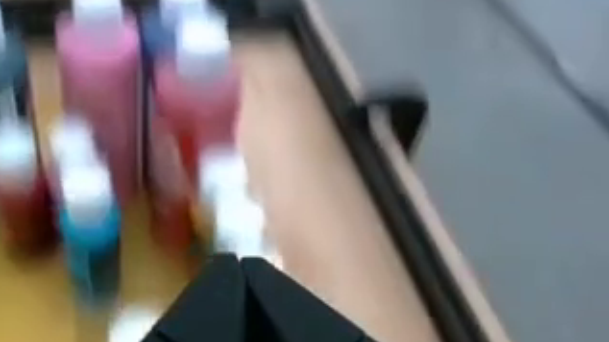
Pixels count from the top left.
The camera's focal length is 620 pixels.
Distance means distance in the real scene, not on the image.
**Question:** How far is it from the spot at (x=170, y=14) over to the spot at (x=600, y=43)?
**Answer:** 2.56 m

**Question:** What's the distance to the spot at (x=390, y=97) from the camera position?
**Answer:** 0.54 m

**Question:** Which of these is closer to the viewer: the spot at (x=586, y=264) or the spot at (x=316, y=285)?
**Answer:** the spot at (x=316, y=285)

**Question:** Now find how far the spot at (x=577, y=158) is from the spot at (x=316, y=285).
**Answer:** 1.83 m

**Question:** The spot at (x=571, y=202) is how far from the spot at (x=390, y=97)?
**Answer:** 1.55 m

**Question:** Depth ordering question: the spot at (x=571, y=202) in front of the spot at (x=170, y=14) relative to the camera?
**Answer:** no

**Question:** Can you tell how far the spot at (x=600, y=43) is from the camera?
**Answer:** 2.61 m

